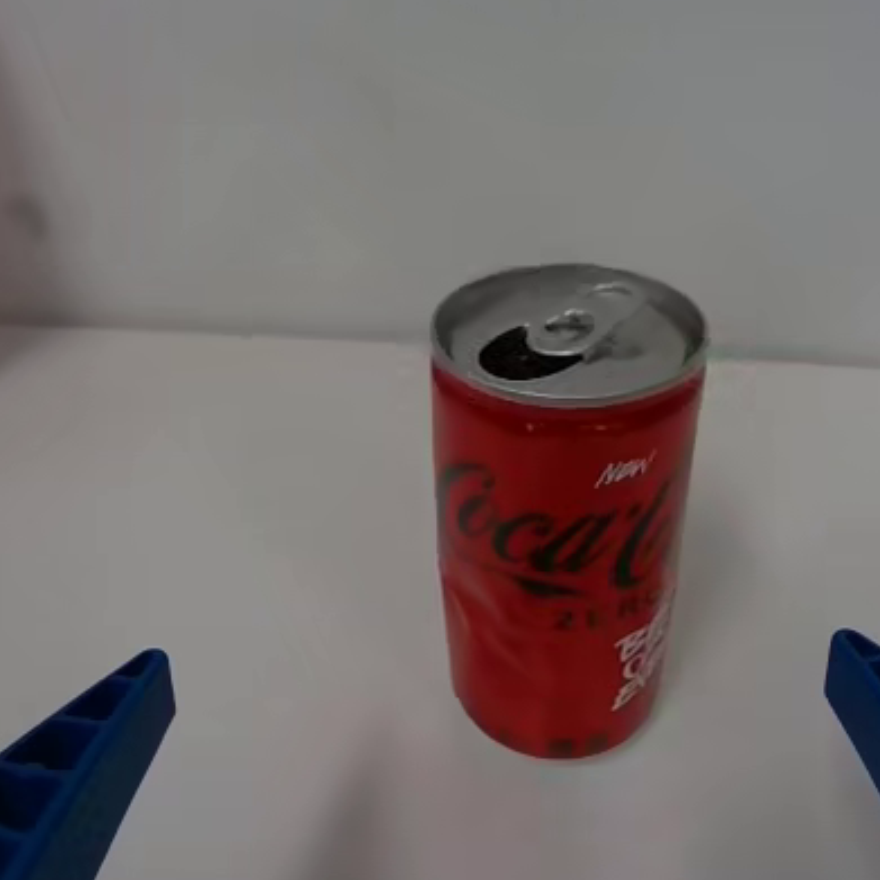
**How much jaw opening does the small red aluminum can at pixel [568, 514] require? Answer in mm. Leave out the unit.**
49

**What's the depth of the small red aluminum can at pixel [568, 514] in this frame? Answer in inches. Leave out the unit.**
6.3

